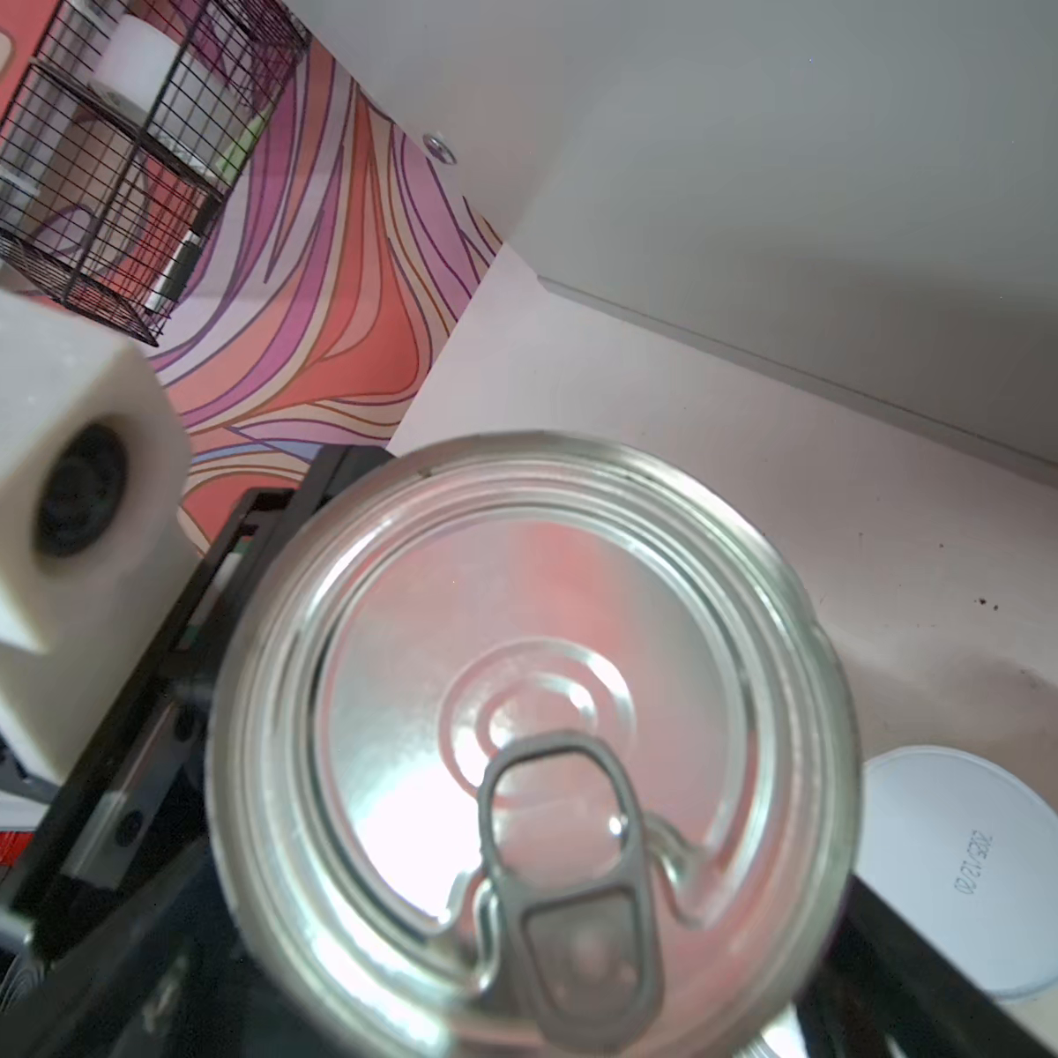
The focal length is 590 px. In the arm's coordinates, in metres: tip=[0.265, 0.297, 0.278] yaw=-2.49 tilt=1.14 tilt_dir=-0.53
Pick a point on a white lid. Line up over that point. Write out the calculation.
White lid: pixel (973, 861)
Where the gripper would land: (865, 882)
Offset right in the image ≈ 0.048 m
Offset up in the image ≈ 0.005 m
Image right, in the arm's axes = (cos(yaw), sin(yaw)) = (cos(-2.49), sin(-2.49)) = (-0.795, -0.606)
Image up, in the arm's axes = (-sin(yaw), cos(yaw)) = (0.606, -0.795)
Move = offset right * image right + offset up * image up = 0.048 * (-0.795, -0.606) + 0.005 * (0.606, -0.795) = (-0.035, -0.033) m
Target = tip + move = (0.265, 0.297) + (-0.035, -0.033) = (0.230, 0.264) m
Distance to move = sqrt((-0.035)^2 + (-0.033)^2) = 0.048 m
Lined up before moving (within 0.02 m)? 0.048 >= 0.02, so no
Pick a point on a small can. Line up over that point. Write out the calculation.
Small can: pixel (532, 747)
Where the gripper would land: (865, 882)
Offset right in the image ≈ 0.021 m, ignoring height (the point only appears left of the landing spot because of the viewpoint)
Offset up in the image ≈ 0.011 m
Image right, in the arm's axes = (cos(yaw), sin(yaw)) = (cos(-2.49), sin(-2.49)) = (-0.795, -0.606)
Image up, in the arm's axes = (-sin(yaw), cos(yaw)) = (0.606, -0.795)
Move = offset right * image right + offset up * image up = 0.021 * (-0.795, -0.606) + 0.011 * (0.606, -0.795) = (-0.010, -0.021) m
Target = tip + move = (0.265, 0.297) + (-0.010, -0.021) = (0.255, 0.276) m
Distance to move = sqrt((-0.010)^2 + (-0.021)^2) = 0.023 m
Lined up before moving (within 0.02 m)? 0.023 >= 0.02, so no
